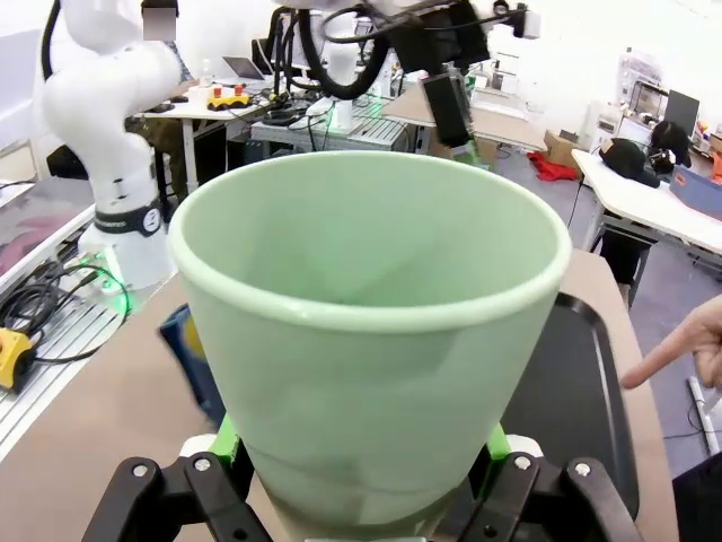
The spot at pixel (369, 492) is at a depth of 0.08 metres.
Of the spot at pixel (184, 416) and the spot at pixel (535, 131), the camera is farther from the spot at pixel (535, 131).
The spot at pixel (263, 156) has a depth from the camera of 1.62 metres.
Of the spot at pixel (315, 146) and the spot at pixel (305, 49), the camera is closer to the spot at pixel (305, 49).
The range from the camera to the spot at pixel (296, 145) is 1.56 metres.
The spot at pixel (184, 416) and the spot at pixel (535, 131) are 1.61 metres apart.
